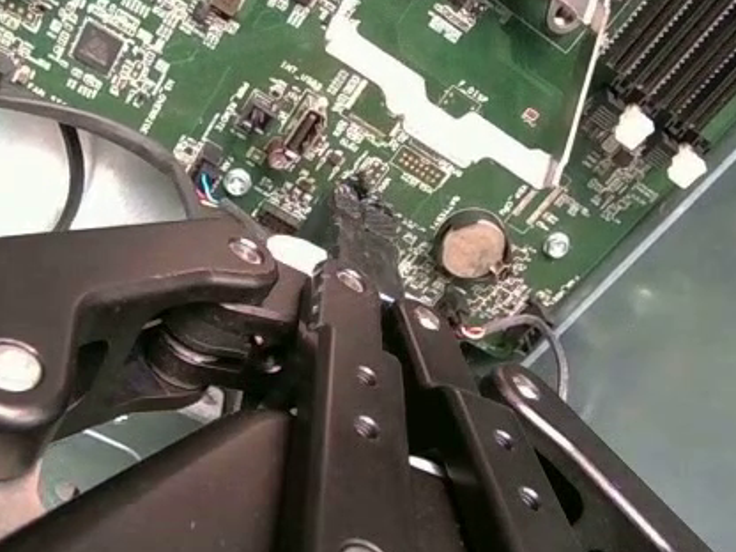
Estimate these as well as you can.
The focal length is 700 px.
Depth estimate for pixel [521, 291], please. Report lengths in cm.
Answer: 23.4 centimeters.
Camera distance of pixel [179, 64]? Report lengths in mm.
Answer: 186 millimeters.
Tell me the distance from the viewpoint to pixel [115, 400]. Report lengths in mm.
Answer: 100 millimeters.
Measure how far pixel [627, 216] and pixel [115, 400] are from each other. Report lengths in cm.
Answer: 17.4 centimeters.
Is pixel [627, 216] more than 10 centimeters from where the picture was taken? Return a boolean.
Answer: True
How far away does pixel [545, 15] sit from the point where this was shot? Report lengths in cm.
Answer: 18.9 centimeters.
